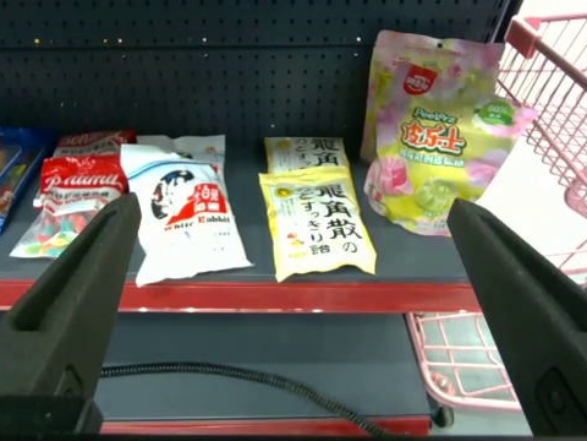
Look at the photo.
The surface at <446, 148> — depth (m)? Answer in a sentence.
The surface at <446, 148> appears at a camera distance of 0.472 meters.
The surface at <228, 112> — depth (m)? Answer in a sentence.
The surface at <228, 112> appears at a camera distance of 0.612 meters.
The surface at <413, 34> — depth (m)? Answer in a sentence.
The surface at <413, 34> appears at a camera distance of 0.523 meters.
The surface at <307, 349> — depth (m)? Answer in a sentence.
The surface at <307, 349> appears at a camera distance of 0.784 meters.
